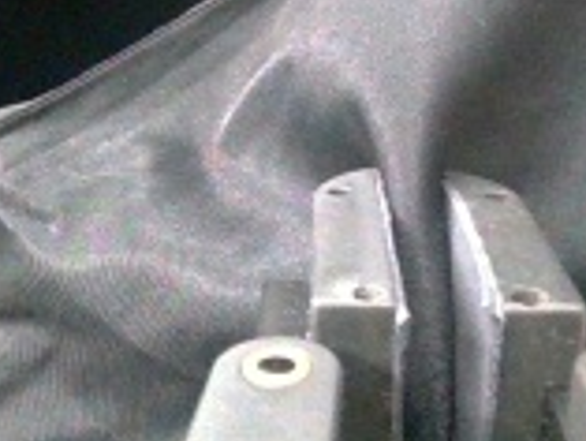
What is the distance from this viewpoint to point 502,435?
77 millimetres

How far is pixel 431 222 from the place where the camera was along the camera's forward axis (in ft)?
0.348

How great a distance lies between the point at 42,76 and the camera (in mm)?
1004

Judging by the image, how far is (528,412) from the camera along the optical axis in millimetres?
76

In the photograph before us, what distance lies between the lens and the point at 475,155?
120 millimetres
